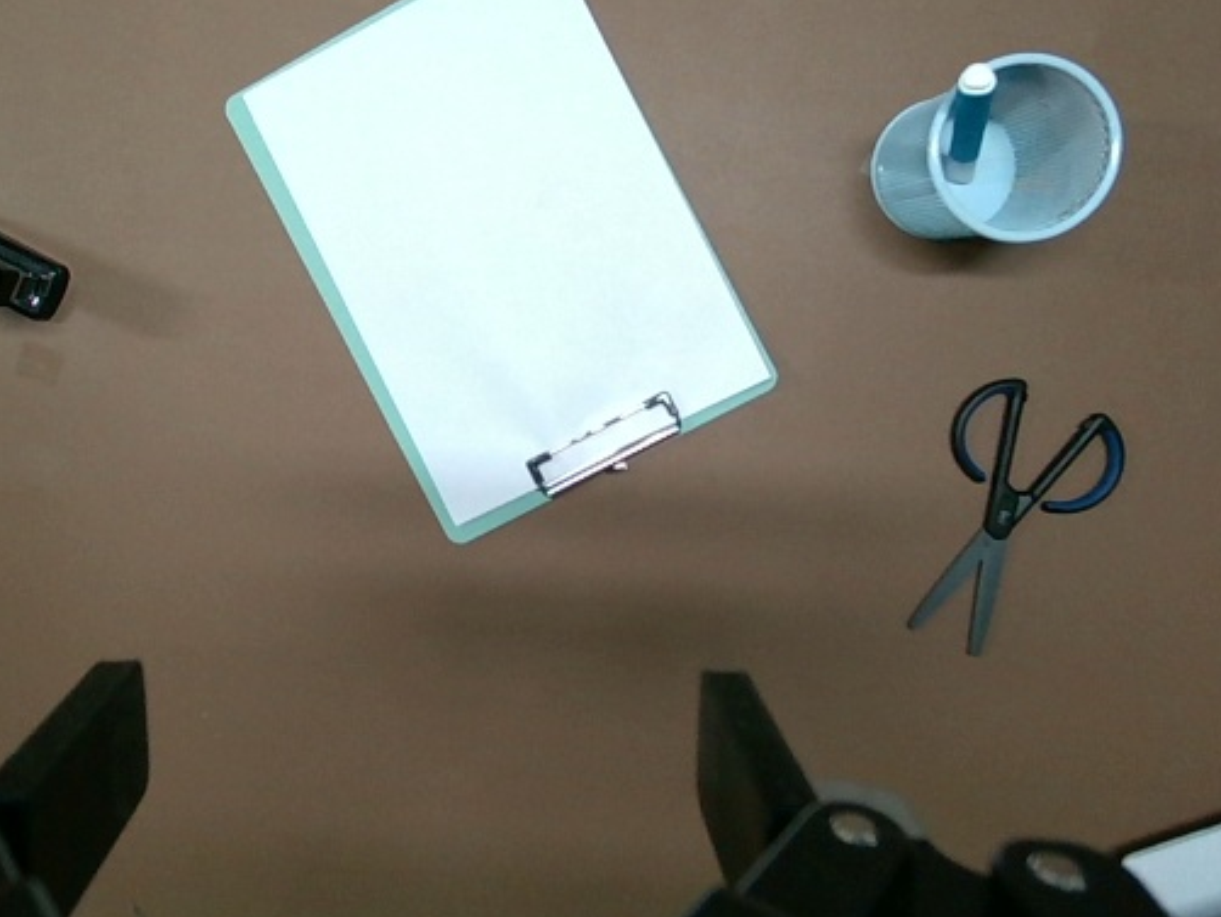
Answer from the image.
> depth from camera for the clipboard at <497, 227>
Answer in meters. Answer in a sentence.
The camera sees the clipboard at <497, 227> at a depth of 0.566 meters.
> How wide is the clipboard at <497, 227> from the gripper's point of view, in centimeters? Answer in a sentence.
The span of the clipboard at <497, 227> from edge to edge is 22.1 centimeters.
